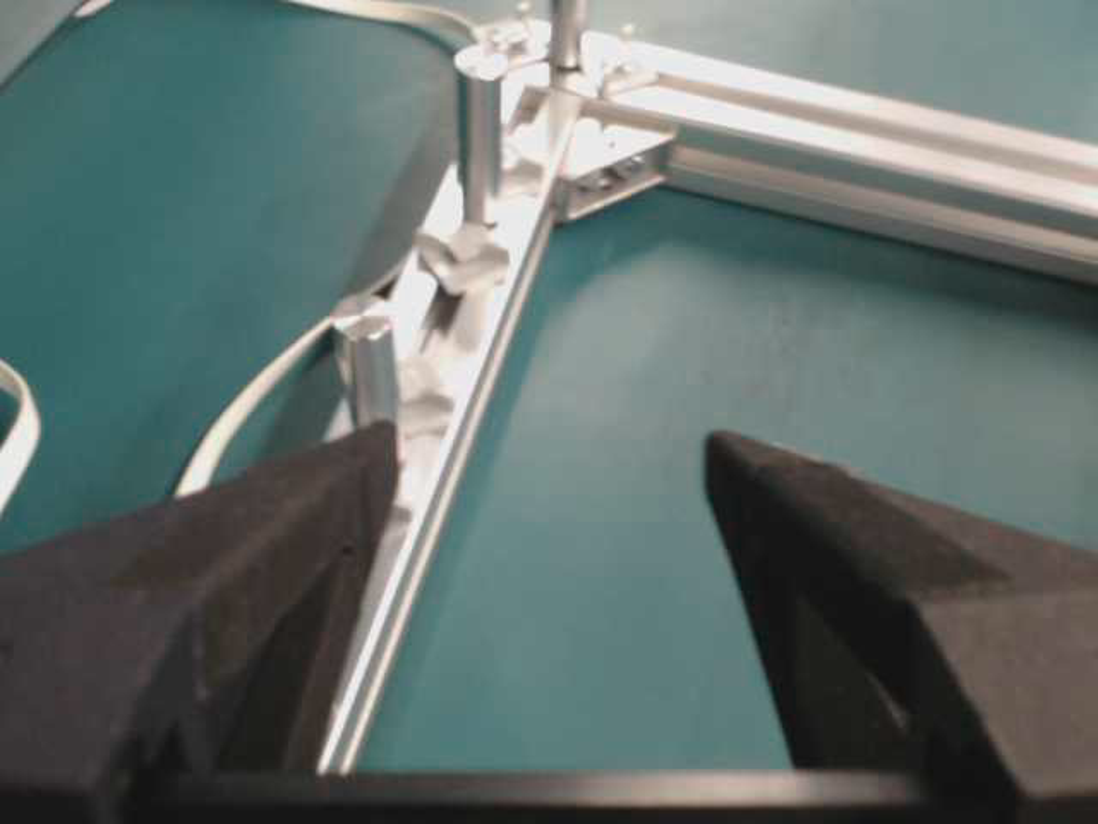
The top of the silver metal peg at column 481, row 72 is 0.080 meters above the table.
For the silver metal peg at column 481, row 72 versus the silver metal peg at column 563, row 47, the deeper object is the silver metal peg at column 563, row 47.
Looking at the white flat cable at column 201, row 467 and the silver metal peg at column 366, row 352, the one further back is the white flat cable.
